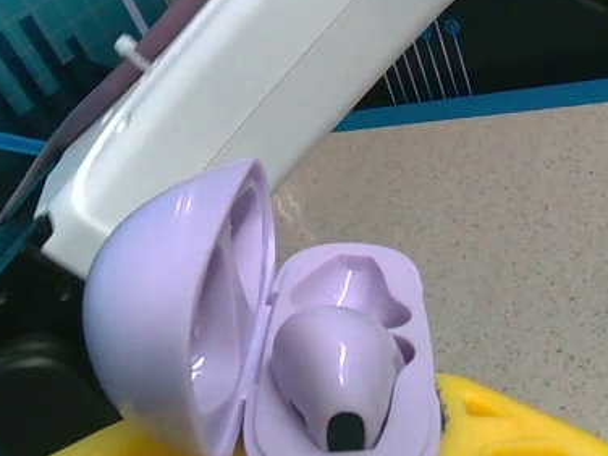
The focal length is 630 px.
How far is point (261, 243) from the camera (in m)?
0.086
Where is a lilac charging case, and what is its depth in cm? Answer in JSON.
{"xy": [186, 304], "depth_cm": 5.8}
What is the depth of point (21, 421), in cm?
18.1
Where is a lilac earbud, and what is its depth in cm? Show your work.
Location: (338, 363)
Edges: (309, 437), (353, 310)
Size in the image = √((353 − 309)² + (437 − 310)²) = 134 px
Physical size ≈ 1.3 cm
Distance from the camera = focal length × physical size / size in the image = 630 × 1.3 / 134 = 6.1 cm
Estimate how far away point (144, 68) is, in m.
0.190
